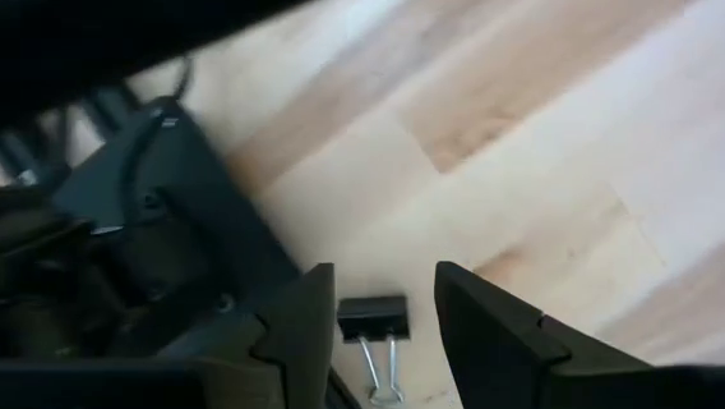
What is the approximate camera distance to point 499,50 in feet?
0.589

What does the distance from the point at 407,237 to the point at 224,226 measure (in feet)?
0.276

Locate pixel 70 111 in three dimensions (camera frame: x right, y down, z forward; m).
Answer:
(-0.141, -0.045, 0.194)

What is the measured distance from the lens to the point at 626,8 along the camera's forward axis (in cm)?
17.1

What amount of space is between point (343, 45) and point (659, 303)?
181mm

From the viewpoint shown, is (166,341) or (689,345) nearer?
(166,341)

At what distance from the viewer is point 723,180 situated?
0.572ft

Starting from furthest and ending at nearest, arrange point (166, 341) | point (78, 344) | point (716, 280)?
point (716, 280) > point (166, 341) > point (78, 344)

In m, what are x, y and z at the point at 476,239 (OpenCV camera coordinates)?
(0.052, 0.016, 0.191)

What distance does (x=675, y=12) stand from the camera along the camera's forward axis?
169 mm

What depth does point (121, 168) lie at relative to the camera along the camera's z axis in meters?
0.178

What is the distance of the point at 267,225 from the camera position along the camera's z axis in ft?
0.665

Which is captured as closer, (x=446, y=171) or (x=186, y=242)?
(x=186, y=242)

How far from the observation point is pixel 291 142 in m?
0.196

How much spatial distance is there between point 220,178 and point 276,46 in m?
0.067

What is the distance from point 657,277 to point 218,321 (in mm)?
195

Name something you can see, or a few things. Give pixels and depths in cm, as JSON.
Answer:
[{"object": "black clip", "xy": [373, 321], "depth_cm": 19.0}]

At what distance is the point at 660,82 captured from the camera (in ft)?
0.568
